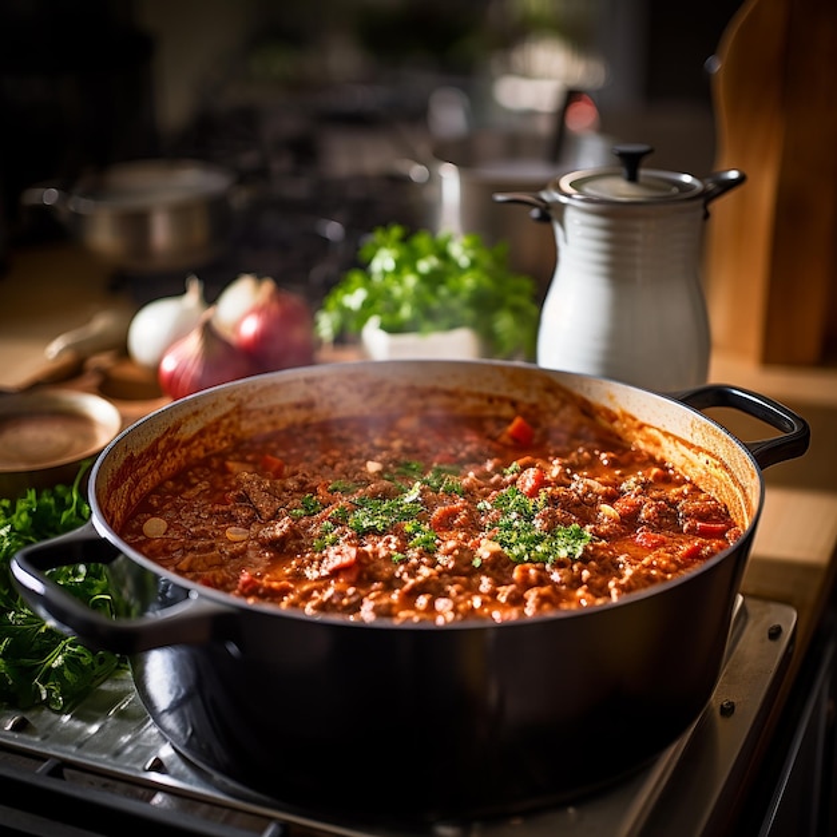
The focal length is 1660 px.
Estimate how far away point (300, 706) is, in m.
0.763
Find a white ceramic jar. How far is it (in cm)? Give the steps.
Position in the image: (629, 274)
Opposite edges: (626, 381), (629, 146)
Apparent span = √((629 − 626)² + (381 − 146)²) = 235 px
Actual span ≈ 14.8 cm
Distance from the camera = focal length × actual span ÷ apparent span = 1660 × 14.8 ÷ 235 = 104.5 cm
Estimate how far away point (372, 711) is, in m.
0.756
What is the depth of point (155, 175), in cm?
149.5
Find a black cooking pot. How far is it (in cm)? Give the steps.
Position in the image: (413, 677)
Opposite edges: (39, 613), (729, 607)
Apparent span = √((729 − 39)² + (613 − 607)²) = 690 px
Actual span ≈ 32.2 cm
Distance from the camera = focal length × actual span ÷ apparent span = 1660 × 32.2 ÷ 690 = 77.5 cm
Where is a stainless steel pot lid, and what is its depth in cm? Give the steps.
Position in the image: (626, 182)
Opposite edges: (551, 185), (702, 181)
Apparent span = √((702 − 551)² + (185 − 181)²) = 151 px
Actual span ≈ 9.4 cm
Distance from the camera = focal length × actual span ÷ apparent span = 1660 × 9.4 ÷ 151 = 103.3 cm
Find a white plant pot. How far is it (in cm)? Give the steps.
Position in the image: (420, 344)
Opposite edges: (361, 342), (480, 346)
Apparent span = √((480 − 361)² + (346 − 342)²) = 119 px
Actual span ≈ 8.5 cm
Distance from the camera = focal length × actual span ÷ apparent span = 1660 × 8.5 ÷ 119 = 118.6 cm
